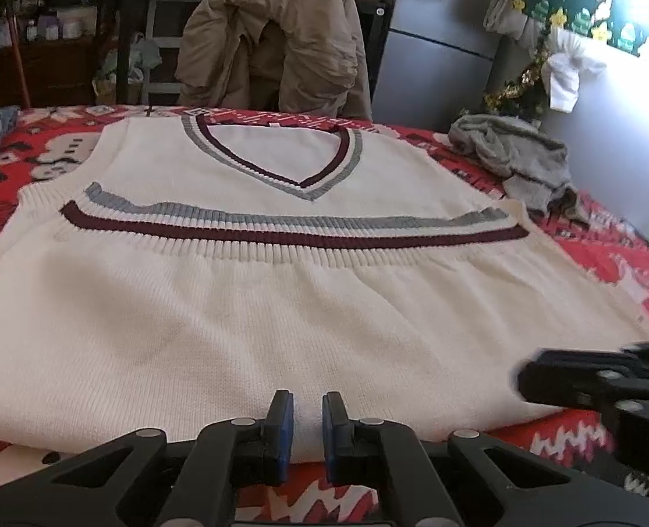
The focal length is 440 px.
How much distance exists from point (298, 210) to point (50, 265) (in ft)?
0.582

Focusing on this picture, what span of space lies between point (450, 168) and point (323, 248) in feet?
0.985

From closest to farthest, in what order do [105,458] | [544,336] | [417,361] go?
[105,458], [417,361], [544,336]

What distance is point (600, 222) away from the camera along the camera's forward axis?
1.591ft

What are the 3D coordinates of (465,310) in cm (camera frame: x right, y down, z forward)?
(8.3, 2.7, 24.5)

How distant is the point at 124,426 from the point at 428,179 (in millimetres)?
363

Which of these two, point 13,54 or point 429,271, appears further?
point 13,54

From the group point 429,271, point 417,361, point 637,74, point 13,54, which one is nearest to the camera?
point 417,361

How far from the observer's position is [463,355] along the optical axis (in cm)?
21.2

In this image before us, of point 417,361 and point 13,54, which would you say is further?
point 13,54

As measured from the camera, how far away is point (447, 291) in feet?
0.845

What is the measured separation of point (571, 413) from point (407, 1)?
1.627 meters

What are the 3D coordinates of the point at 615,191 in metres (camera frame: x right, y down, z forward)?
(0.942, -0.256, 1.165)

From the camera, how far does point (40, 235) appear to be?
8.30 inches

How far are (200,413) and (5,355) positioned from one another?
0.092 m

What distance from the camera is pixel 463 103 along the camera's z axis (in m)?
1.696

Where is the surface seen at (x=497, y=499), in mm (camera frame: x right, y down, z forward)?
(31, 40, 63)

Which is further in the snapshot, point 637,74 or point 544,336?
point 637,74

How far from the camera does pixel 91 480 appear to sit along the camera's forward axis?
0.070 m

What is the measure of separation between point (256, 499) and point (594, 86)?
158.3 centimetres

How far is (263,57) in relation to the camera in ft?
3.587

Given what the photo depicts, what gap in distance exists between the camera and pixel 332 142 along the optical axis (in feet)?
1.546

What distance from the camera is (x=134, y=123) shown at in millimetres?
401
